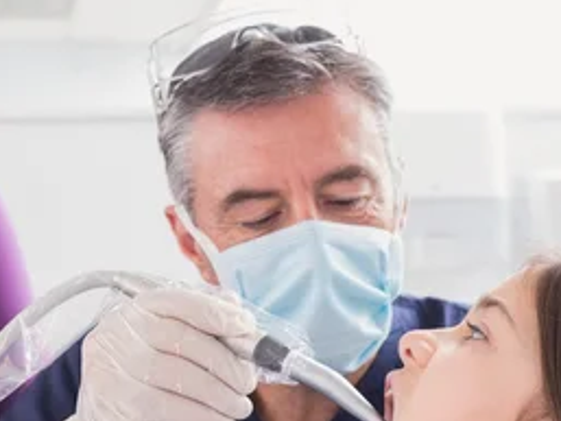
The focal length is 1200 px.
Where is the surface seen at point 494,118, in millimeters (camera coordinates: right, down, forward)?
(550, -235, 3131)

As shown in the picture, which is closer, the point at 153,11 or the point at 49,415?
the point at 49,415

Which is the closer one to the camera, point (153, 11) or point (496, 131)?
point (496, 131)

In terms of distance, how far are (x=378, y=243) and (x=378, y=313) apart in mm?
80

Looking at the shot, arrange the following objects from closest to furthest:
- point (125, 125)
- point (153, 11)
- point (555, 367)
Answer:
point (555, 367), point (125, 125), point (153, 11)

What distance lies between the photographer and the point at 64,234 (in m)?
3.00

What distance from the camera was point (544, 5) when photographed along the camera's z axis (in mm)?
5048

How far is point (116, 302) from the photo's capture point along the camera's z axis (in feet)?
3.69

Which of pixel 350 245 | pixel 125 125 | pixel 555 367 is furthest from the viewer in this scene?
pixel 125 125

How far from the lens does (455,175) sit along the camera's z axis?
306cm

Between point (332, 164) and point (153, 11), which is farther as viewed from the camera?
point (153, 11)

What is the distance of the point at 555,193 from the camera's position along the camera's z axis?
3.16 meters

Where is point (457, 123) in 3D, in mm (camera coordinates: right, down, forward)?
(447, -220, 3073)

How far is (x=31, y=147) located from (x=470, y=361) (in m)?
2.01

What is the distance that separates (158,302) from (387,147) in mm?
413

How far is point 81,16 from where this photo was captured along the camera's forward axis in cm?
595

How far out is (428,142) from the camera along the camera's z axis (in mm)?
3044

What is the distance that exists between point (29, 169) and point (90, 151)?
16 centimetres

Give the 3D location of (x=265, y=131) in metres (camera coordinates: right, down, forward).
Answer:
(-0.02, -0.08, 1.29)

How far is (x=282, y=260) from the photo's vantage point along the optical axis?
4.09ft

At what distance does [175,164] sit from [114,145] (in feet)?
5.06

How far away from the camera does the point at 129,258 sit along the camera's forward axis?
9.77ft

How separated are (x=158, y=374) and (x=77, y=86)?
5728 mm
